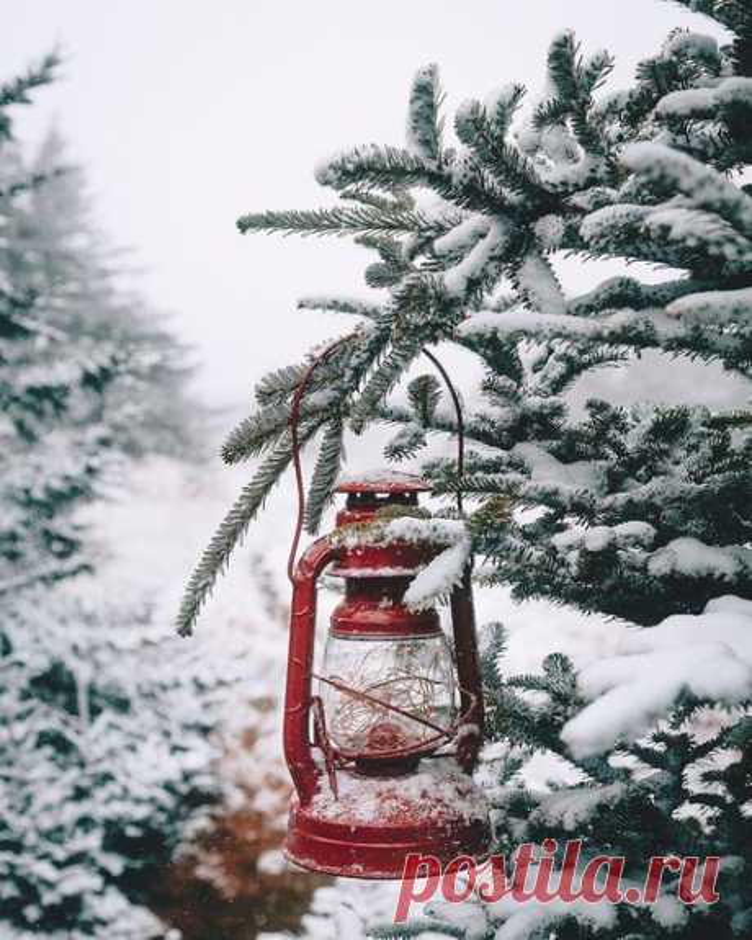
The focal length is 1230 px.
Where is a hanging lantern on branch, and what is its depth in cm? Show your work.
Position in the image: (383, 700)
Opposite edges: (373, 478), (386, 877)
Size in the image = √((386 − 373)² + (877 − 478)²) = 399 px
Physical size ≈ 25.2 cm
Distance = focal length × physical size / size in the image = 1230 × 25.2 / 399 = 77.7 cm
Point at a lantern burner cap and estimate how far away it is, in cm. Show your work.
Position in the image: (383, 483)
Opposite edges: (339, 483), (429, 484)
Size in the image = √((429 − 339)² + (484 − 483)²) = 90 px
Physical size ≈ 5.7 cm
Distance = focal length × physical size / size in the image = 1230 × 5.7 / 90 = 77.9 cm
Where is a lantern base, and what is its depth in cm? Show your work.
Position in the image: (388, 823)
Opposite edges: (286, 841), (486, 810)
Size in the image = √((486 − 286)² + (841 − 810)²) = 202 px
Physical size ≈ 12.1 cm
Distance = focal length × physical size / size in the image = 1230 × 12.1 / 202 = 73.7 cm
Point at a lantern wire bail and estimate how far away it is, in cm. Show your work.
Position in the image: (298, 443)
Opposite edges: (295, 476), (452, 381)
Size in the image = √((452 − 295)² + (476 − 381)²) = 184 px
Physical size ≈ 11.2 cm
Distance = focal length × physical size / size in the image = 1230 × 11.2 / 184 = 74.9 cm
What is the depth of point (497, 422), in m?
0.853
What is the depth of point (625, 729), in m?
0.512
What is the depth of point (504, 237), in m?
0.639
